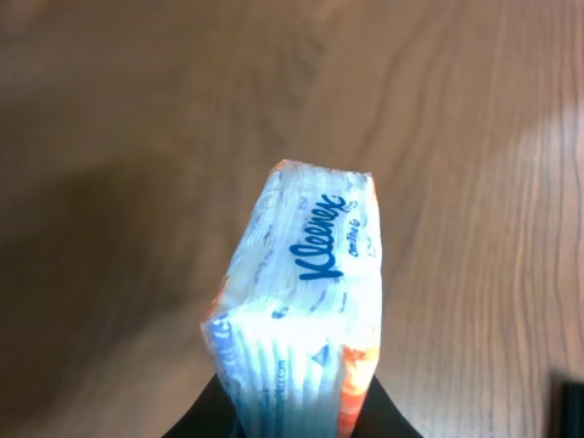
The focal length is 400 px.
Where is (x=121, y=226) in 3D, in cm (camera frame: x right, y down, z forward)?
(-9.3, 0.4, 21.2)

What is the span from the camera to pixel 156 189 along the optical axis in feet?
0.734

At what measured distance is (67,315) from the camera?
0.192 meters

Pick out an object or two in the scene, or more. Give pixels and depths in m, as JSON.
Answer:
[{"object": "Kleenex tissue pack", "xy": [302, 292], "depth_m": 0.062}]

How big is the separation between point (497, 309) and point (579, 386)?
0.199 ft

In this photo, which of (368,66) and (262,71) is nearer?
(262,71)

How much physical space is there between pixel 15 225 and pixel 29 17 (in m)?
0.137

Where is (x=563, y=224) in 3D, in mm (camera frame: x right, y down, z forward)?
(194, 4, 284)

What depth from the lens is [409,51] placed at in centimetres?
30.6

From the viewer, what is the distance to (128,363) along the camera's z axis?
0.628 feet

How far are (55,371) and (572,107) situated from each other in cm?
40.8

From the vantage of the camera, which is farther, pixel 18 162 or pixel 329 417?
pixel 18 162

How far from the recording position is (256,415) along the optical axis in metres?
0.065

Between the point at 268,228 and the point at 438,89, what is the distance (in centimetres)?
27.3

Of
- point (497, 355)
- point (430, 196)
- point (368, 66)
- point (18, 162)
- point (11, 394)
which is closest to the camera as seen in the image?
point (11, 394)

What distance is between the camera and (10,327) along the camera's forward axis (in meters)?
0.184

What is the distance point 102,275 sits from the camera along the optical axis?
0.201 m

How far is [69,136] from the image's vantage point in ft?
0.728
